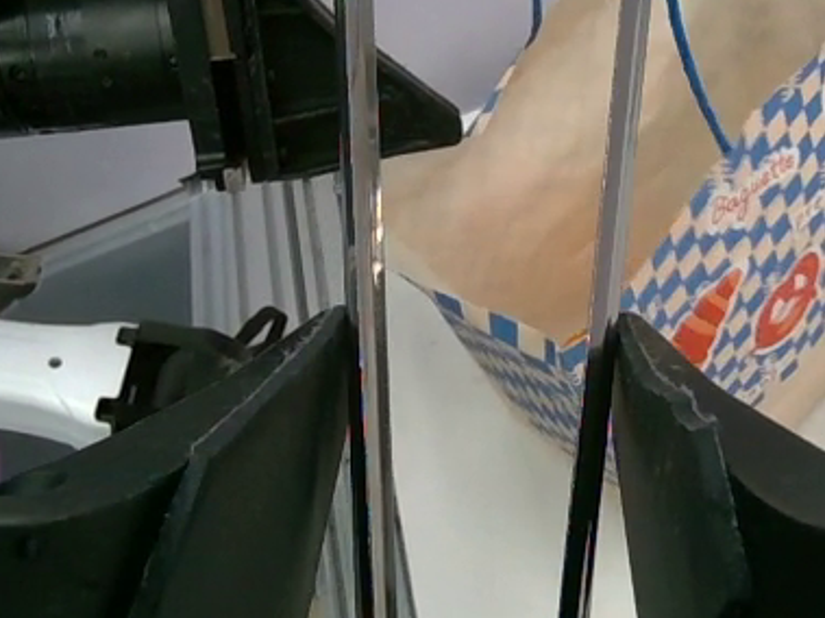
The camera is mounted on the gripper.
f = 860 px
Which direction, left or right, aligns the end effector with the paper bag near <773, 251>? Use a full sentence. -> To line up with the paper bag near <773, 251>, the gripper must shift right.
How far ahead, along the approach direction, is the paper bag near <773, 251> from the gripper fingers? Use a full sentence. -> The forward offset of the paper bag near <773, 251> from the gripper's fingertips along the approach axis is 5 in.
